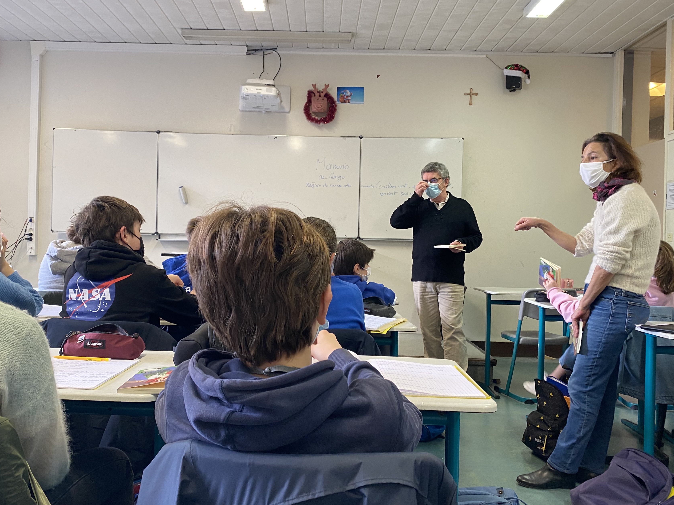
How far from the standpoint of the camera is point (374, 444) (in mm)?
685

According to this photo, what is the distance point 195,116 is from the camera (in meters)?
4.49

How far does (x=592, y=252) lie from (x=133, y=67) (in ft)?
13.2

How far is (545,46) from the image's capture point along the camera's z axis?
444 centimetres

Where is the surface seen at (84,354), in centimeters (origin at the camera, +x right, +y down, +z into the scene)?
(-79, 32, 154)

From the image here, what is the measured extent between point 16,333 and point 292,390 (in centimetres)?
54

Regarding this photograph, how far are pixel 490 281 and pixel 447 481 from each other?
4.17m

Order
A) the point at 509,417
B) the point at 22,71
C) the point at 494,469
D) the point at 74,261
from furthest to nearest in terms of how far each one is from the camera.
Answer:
the point at 22,71 → the point at 509,417 → the point at 494,469 → the point at 74,261

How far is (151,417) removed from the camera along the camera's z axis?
162 cm

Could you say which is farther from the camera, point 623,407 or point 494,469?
point 623,407

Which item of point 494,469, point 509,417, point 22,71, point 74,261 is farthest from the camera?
point 22,71

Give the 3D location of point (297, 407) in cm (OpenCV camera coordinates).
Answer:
(-5, 20, 63)

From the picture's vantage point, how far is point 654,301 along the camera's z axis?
2.85m

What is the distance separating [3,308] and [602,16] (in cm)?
440

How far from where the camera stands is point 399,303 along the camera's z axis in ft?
15.2

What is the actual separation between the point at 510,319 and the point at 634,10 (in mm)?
2634

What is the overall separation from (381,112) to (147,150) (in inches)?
85.0

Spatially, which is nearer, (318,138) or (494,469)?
(494,469)

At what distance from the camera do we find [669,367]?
97.8 inches

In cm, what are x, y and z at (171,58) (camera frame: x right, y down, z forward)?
(-152, -178, 447)

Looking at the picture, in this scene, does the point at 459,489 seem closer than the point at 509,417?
Yes

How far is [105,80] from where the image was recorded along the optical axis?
4436mm

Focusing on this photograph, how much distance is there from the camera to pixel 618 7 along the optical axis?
372 cm
